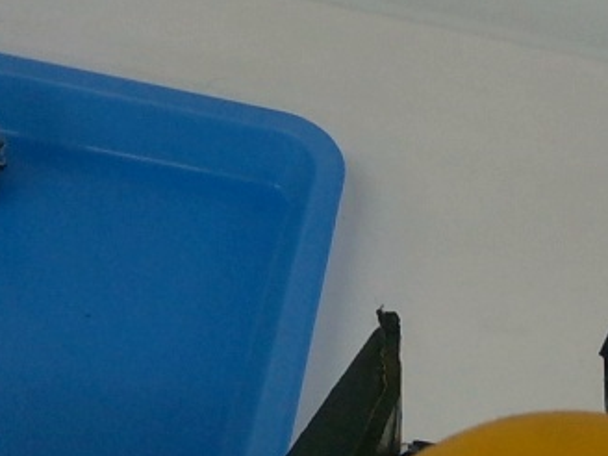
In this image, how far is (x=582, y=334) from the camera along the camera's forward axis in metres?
0.336

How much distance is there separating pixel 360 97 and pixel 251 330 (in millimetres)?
175

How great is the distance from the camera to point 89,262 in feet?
1.098

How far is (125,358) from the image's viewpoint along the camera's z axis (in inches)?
12.05

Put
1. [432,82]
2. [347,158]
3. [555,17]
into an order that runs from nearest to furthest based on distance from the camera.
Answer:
[347,158] → [432,82] → [555,17]

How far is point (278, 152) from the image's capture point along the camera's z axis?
0.363m

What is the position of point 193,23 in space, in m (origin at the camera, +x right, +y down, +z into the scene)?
(-0.066, -0.126, 0.466)

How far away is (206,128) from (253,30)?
12.9cm

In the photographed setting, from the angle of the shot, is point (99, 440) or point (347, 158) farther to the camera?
point (347, 158)

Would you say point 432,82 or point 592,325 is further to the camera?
point 432,82

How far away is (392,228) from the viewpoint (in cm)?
36.6

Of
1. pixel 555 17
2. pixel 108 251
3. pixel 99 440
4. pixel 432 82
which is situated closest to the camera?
pixel 99 440

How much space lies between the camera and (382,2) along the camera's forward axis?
516 millimetres

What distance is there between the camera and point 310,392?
304mm

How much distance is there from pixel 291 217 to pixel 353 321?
5.9 cm

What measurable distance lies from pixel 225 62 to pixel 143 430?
0.230m

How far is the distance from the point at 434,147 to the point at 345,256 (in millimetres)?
100

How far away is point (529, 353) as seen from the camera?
0.326 metres

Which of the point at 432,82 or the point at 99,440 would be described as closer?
the point at 99,440

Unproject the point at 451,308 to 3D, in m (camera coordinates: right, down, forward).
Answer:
(0.068, 0.037, 0.338)

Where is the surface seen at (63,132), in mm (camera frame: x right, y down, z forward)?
(-112, -46, 375)

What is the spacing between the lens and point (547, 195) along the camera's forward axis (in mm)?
396
